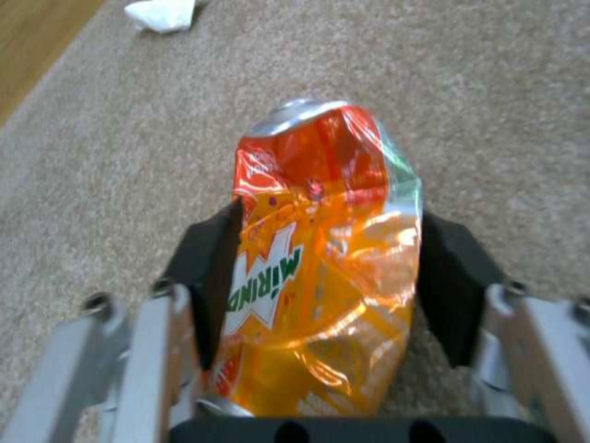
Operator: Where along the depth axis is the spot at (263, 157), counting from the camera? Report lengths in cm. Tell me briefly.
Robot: I'd say 13 cm.
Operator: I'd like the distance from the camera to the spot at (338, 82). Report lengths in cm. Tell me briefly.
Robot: Around 21 cm.
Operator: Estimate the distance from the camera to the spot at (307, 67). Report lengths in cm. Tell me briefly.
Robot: Maybe 23 cm.
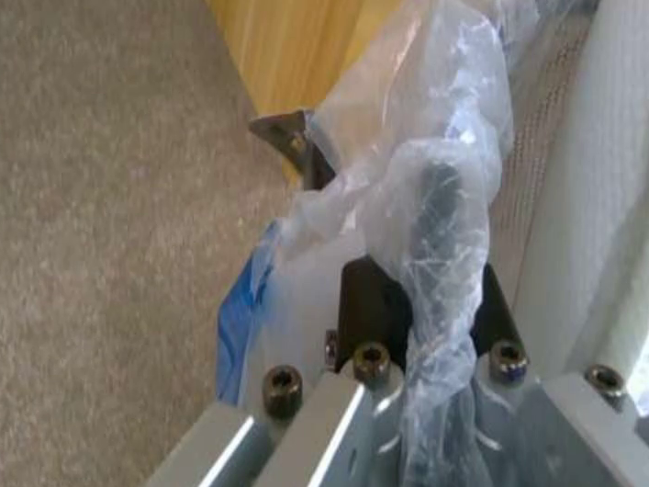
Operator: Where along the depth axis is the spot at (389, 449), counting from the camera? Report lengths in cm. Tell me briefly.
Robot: I'd say 9 cm.
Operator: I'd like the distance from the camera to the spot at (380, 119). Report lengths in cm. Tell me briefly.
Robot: Around 16 cm.
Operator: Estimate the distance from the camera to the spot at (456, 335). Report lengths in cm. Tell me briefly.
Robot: Maybe 10 cm.
